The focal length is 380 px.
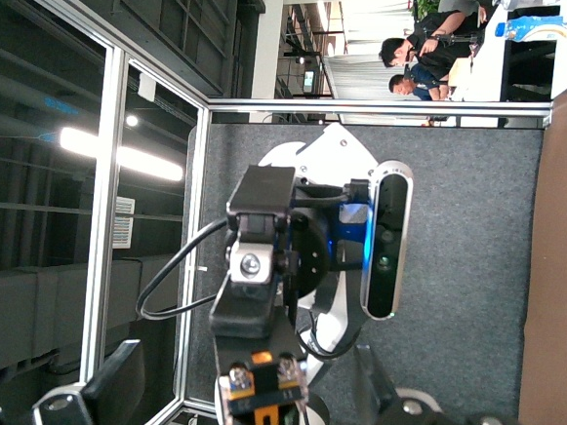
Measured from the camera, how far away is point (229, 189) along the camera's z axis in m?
1.497

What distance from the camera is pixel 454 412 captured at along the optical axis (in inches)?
49.51

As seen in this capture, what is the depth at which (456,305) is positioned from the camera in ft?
4.215

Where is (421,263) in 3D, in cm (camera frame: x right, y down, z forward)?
(48.1, 18.0, 132.6)

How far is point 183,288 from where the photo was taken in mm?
1447

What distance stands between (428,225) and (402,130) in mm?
356

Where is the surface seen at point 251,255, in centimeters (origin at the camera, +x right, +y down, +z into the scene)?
(-1.3, 1.7, 14.8)

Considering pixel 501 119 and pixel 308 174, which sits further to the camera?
pixel 501 119

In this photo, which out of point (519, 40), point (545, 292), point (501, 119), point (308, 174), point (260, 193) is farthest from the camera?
point (501, 119)

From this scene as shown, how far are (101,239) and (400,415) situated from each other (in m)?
0.950

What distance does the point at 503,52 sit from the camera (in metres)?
1.894

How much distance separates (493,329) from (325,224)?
1248mm

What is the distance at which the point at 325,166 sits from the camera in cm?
27.8

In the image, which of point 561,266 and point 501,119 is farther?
point 501,119

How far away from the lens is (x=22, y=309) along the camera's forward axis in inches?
95.64

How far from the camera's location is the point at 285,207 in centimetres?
15.8

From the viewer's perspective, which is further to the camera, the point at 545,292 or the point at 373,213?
the point at 545,292

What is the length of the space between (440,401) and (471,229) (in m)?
0.592

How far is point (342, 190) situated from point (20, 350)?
117.14 inches

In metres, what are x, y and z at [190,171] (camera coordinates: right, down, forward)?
(-0.364, -0.162, 1.477)

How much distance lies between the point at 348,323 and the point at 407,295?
3.427 feet

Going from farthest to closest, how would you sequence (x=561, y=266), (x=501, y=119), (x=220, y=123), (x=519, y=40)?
(x=220, y=123) → (x=501, y=119) → (x=519, y=40) → (x=561, y=266)

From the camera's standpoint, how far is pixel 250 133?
1.493 metres
